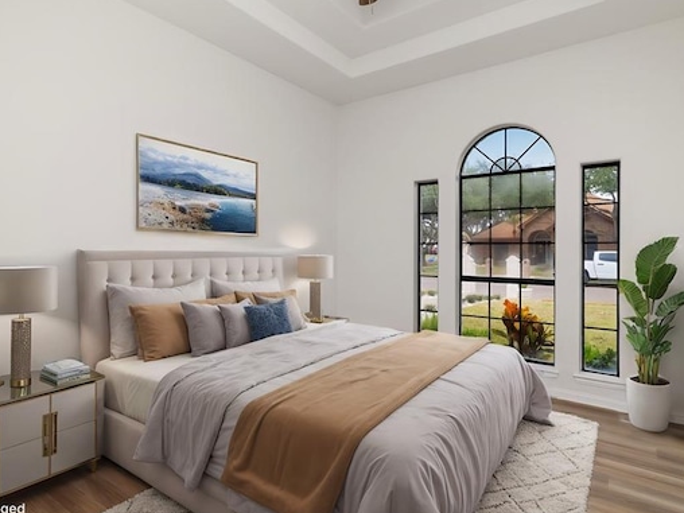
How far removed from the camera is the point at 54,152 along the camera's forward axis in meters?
2.83

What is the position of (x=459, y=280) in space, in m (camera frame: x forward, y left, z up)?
(4.69, -1.24, -0.25)

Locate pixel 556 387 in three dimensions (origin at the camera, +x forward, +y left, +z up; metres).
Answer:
(4.06, -1.94, -1.18)

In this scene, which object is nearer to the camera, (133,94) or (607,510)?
(607,510)

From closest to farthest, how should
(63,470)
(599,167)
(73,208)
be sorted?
1. (63,470)
2. (73,208)
3. (599,167)

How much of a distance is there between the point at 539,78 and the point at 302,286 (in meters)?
3.09

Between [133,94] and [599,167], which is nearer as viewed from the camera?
[133,94]

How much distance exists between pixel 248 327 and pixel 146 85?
6.68 feet

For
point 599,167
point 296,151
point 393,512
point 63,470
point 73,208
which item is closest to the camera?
point 393,512

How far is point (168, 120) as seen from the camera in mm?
3541

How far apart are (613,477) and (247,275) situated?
3.07 m

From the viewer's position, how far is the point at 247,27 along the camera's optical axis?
3576 mm

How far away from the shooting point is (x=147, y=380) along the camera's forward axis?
251 centimetres

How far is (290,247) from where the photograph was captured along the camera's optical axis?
4788 millimetres

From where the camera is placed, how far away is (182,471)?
2.16 metres

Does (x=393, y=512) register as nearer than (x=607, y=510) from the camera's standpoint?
Yes

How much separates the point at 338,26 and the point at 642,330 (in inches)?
139

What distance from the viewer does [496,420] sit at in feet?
7.74

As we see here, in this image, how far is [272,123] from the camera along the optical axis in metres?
4.55

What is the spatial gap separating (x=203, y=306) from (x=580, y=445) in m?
2.72

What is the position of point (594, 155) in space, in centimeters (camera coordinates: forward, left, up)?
(384, -218, 87)

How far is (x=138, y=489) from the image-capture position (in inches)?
95.8

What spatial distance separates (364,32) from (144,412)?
3.63 meters
